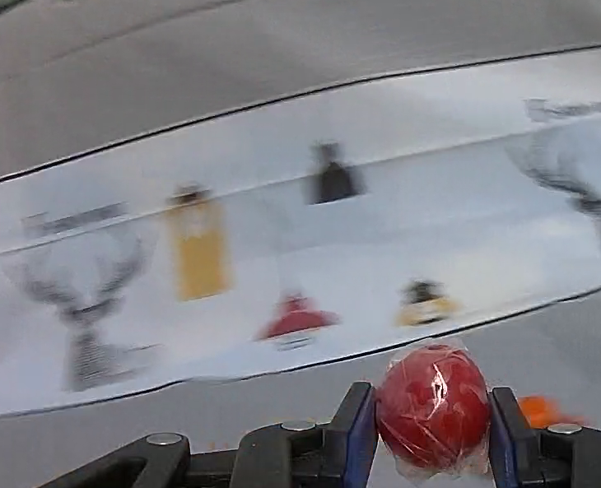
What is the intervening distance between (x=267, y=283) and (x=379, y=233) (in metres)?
0.133

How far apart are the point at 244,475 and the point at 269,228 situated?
0.603 metres

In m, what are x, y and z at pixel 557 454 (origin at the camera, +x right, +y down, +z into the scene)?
(0.042, 0.036, 0.092)

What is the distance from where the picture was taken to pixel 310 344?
0.613 meters

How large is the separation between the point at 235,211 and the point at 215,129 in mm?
94

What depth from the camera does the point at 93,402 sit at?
0.617 metres

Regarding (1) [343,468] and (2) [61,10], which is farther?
(2) [61,10]

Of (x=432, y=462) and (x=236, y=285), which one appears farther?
(x=236, y=285)

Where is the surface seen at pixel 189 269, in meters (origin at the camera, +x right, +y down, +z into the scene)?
(-0.127, 0.028, 0.694)

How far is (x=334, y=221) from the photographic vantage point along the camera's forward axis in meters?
0.671

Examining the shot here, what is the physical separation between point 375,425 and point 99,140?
0.657m

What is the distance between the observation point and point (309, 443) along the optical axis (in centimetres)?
10.2

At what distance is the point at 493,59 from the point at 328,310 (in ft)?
1.072

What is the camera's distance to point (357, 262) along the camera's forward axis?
662mm

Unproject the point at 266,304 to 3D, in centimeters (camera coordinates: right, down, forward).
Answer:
(-3.8, 6.4, 66.3)

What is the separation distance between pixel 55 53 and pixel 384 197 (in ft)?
1.462

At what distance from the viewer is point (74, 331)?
0.700 meters

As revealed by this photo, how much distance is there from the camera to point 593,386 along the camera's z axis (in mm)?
437

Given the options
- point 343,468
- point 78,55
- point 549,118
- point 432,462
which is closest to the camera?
point 343,468

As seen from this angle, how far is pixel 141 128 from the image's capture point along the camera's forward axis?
2.297 feet

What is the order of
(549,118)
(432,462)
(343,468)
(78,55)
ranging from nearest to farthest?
(343,468) → (432,462) → (549,118) → (78,55)

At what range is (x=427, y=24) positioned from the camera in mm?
638

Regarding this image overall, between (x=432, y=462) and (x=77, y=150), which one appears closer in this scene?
(x=432, y=462)
